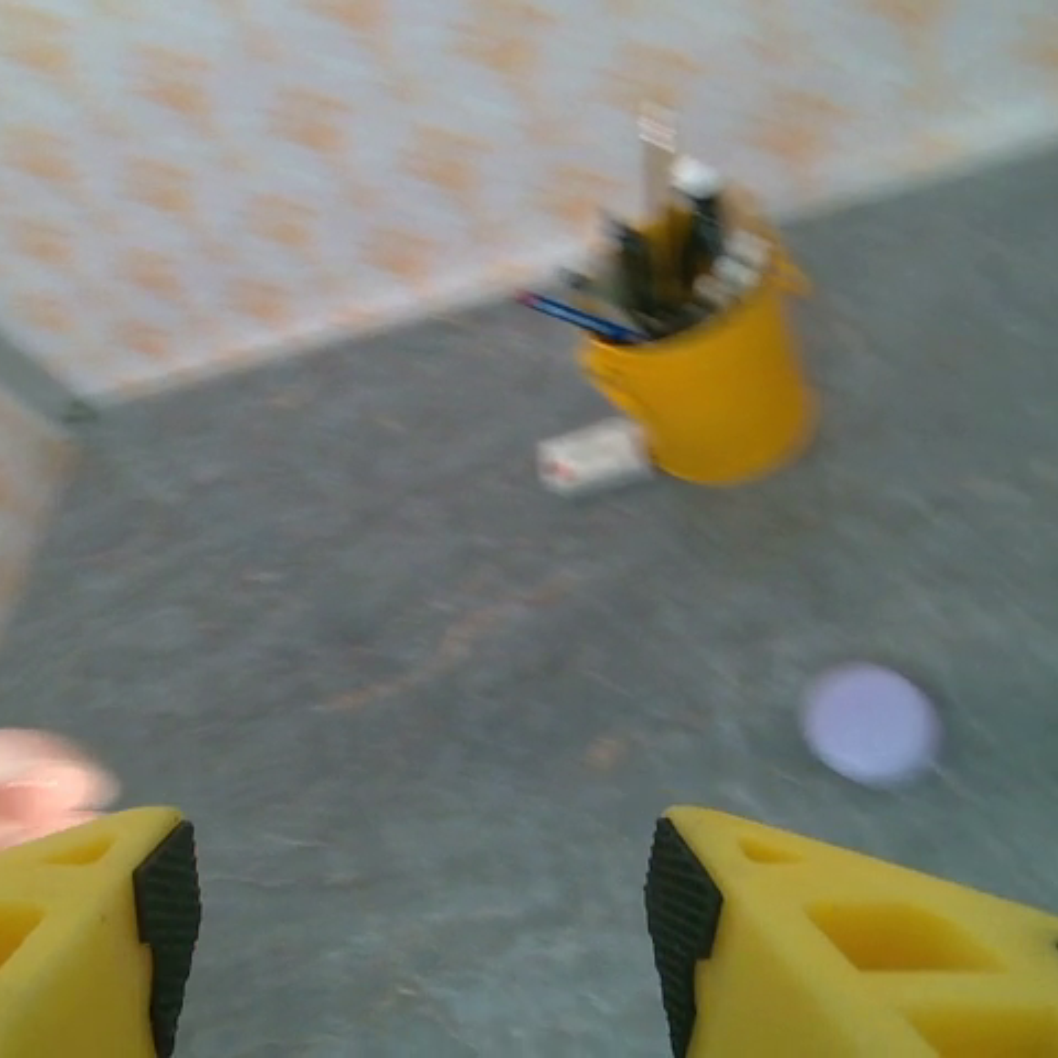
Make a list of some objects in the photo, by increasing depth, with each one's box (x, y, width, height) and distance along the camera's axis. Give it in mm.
- purple round lid: [802, 663, 139, 124], 356 mm
- white eraser: [712, 258, 48, 37], 383 mm
- white eraser: [692, 273, 46, 36], 383 mm
- black marker: [672, 156, 55, 128], 387 mm
- white eraser: [725, 229, 46, 42], 388 mm
- blue pen: [518, 291, 130, 53], 413 mm
- yellow cup: [580, 238, 238, 247], 416 mm
- black marker: [608, 218, 53, 102], 425 mm
- white eraser: [538, 417, 114, 79], 497 mm

